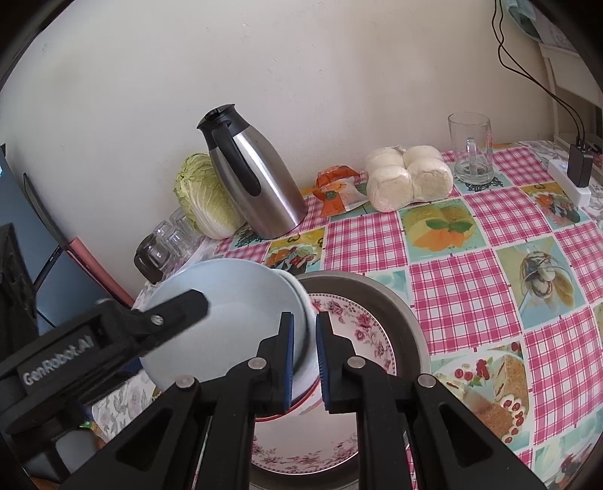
Question: How long would a straight line from the floral plate at x=362, y=332 to the point at x=111, y=208 be, in centimeters? Use a full sentence.
Answer: The vector from the floral plate at x=362, y=332 to the point at x=111, y=208 has a length of 107.5 centimetres.

Question: From where this photo was taken, how far away is the floral plate at x=362, y=332, in centimeters? Use a full sentence.
Answer: Looking through the camera, the floral plate at x=362, y=332 is about 20.4 centimetres away.

Question: I'm wondering how far the point at x=305, y=305 is from the metal basin at x=400, y=309. (in centimeters) Use a full sentence.
Answer: A straight line from the metal basin at x=400, y=309 to the point at x=305, y=305 would be 10.1 centimetres long.

Question: What distance is the metal basin at x=400, y=309 from the camera at, in centimeters? Use a full sentence.
Answer: The camera depth at the metal basin at x=400, y=309 is 18.2 centimetres.

